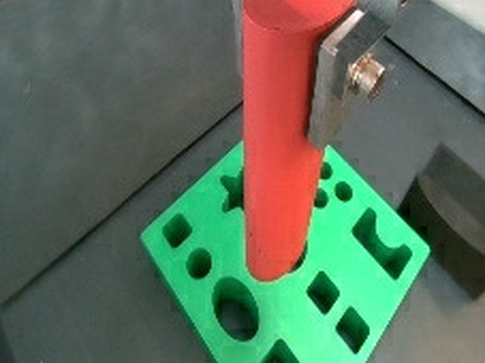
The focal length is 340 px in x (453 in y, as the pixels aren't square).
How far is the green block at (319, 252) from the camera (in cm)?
34.3
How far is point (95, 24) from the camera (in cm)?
39.2
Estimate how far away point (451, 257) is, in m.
0.400
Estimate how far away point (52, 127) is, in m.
0.376
